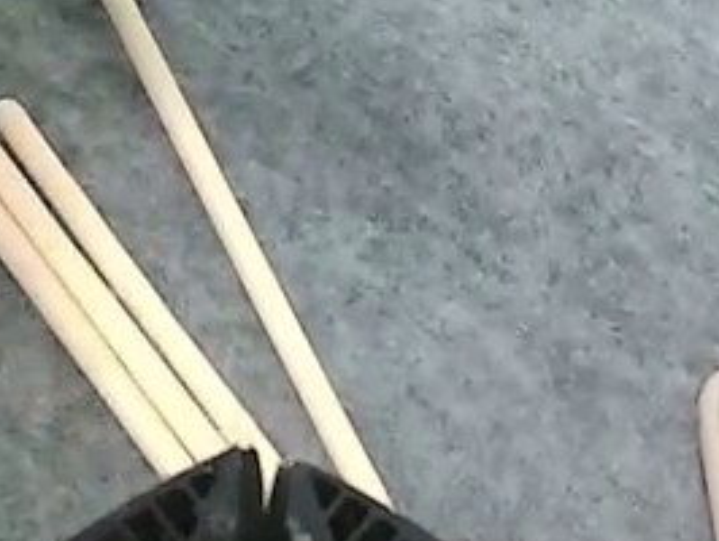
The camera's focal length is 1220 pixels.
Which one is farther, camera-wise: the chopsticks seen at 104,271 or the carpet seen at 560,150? carpet
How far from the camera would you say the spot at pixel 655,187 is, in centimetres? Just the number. 28.4
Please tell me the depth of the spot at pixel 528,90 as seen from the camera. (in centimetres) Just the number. 28.2
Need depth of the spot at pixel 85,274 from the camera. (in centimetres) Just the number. 20.5
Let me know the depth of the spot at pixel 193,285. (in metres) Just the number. 0.215
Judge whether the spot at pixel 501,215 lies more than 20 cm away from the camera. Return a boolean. True
